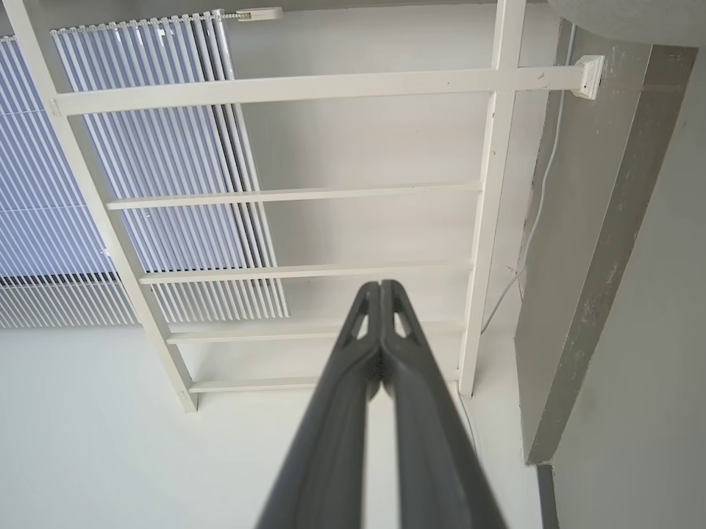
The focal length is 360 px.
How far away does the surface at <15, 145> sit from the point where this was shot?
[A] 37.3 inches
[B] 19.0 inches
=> [A] 37.3 inches
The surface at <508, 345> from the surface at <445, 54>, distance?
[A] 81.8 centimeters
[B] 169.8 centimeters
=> [A] 81.8 centimeters
